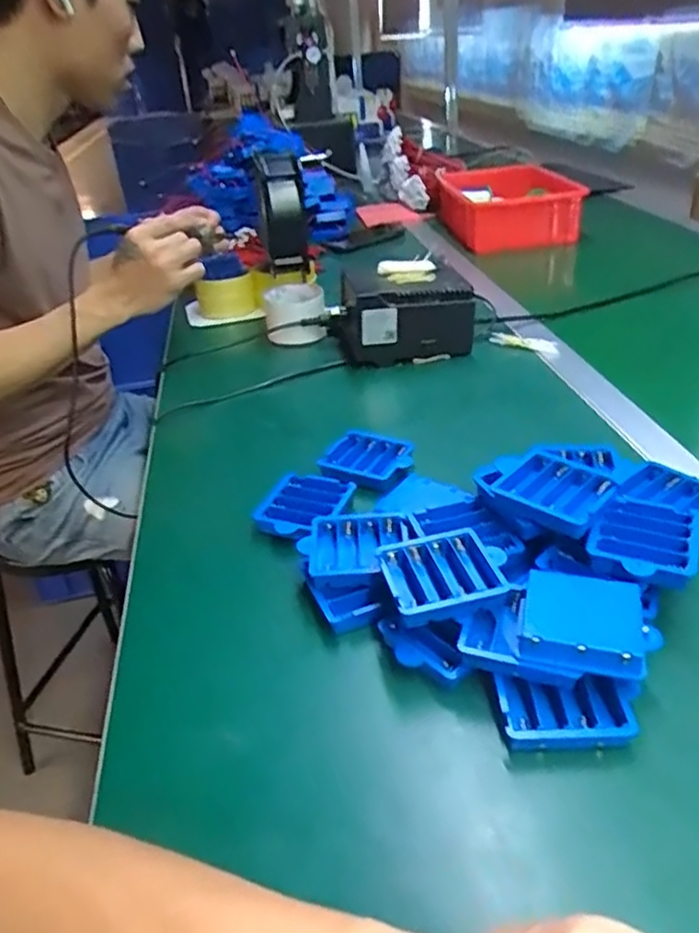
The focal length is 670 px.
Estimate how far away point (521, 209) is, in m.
1.156
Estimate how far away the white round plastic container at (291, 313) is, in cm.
88.3
